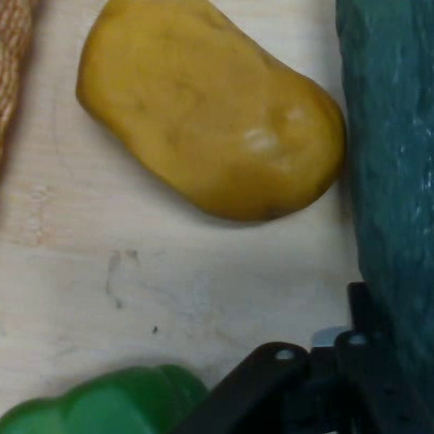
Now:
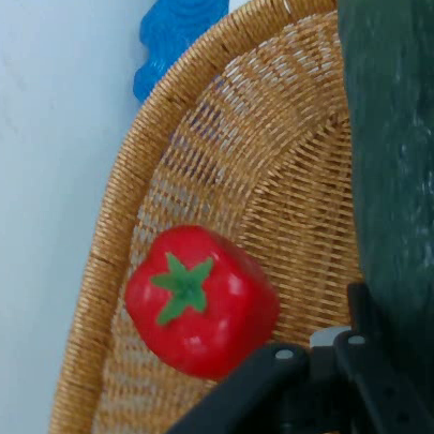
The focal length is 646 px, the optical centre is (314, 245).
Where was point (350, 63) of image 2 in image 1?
moved
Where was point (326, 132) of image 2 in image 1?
out of view
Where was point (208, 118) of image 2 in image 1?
out of view
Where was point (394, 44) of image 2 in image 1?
moved
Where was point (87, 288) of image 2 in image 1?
out of view
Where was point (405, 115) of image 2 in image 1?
moved
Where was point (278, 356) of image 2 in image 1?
on the gripper
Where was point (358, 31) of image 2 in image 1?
moved
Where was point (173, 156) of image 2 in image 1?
out of view
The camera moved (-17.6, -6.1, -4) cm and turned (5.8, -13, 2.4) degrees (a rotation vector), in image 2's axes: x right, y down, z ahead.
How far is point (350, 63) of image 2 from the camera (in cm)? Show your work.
In image 1: it moved, so can't triangulate
Depth by eye: about 17.6 cm
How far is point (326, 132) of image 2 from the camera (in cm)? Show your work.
In image 1: out of view, so can't triangulate
Depth by eye: about 38.3 cm
